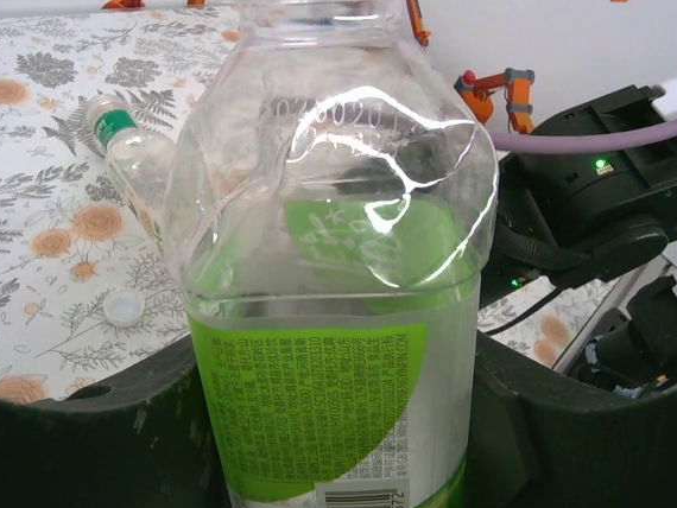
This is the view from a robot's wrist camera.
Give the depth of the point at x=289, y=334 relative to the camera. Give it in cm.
7.0

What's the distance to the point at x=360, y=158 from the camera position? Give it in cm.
7.1

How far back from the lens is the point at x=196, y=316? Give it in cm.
7.5

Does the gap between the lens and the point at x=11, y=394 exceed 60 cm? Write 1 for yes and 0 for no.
0

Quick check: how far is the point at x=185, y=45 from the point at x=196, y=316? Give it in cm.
65.9

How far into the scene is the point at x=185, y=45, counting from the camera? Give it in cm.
63.2

